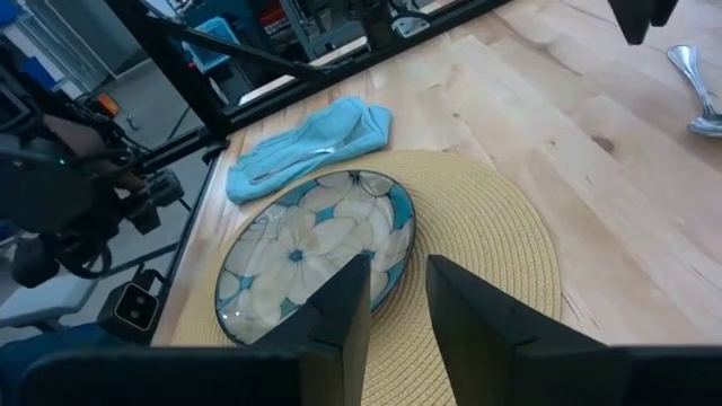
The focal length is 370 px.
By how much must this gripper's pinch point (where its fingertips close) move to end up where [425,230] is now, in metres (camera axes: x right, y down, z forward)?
(0.048, 0.003, 0.234)

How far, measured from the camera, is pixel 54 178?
302 mm

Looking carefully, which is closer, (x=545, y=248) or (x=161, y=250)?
(x=545, y=248)

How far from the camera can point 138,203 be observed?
37.9 cm

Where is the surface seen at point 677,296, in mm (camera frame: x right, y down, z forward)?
(194, 55, 224)

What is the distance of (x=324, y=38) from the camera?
2.632 metres

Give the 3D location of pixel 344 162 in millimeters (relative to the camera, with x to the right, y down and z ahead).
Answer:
(-25, -58, 480)

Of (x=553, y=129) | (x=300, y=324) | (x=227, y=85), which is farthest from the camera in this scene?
(x=227, y=85)

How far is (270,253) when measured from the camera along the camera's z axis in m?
0.394

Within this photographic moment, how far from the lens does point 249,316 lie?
1.106ft

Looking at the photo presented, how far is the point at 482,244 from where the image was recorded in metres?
0.307

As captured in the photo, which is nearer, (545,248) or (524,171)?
(545,248)

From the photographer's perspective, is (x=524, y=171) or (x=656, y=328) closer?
(x=656, y=328)

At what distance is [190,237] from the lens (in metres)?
0.521

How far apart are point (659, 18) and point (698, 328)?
0.304 m

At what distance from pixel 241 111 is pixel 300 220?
0.440m

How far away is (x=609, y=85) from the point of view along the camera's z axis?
0.379 m

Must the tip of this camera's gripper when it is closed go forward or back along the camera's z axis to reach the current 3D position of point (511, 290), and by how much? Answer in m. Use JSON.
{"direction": "forward", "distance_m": 0.159}

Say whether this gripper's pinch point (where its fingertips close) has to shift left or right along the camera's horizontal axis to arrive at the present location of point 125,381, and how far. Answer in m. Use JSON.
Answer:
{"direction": "left", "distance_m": 0.033}

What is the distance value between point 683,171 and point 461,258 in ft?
0.591

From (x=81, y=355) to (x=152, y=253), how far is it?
8.332 feet

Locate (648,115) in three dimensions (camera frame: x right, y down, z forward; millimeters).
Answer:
(260, -84, 331)

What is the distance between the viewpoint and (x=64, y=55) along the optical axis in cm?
435.6

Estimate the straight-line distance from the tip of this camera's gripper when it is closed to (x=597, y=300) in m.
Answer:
0.200

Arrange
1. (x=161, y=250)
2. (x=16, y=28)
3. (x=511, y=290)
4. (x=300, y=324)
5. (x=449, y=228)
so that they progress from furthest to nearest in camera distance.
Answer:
(x=16, y=28) → (x=161, y=250) → (x=449, y=228) → (x=511, y=290) → (x=300, y=324)

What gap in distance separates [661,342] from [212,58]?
106.38 inches

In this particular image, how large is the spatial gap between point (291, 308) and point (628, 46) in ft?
1.522
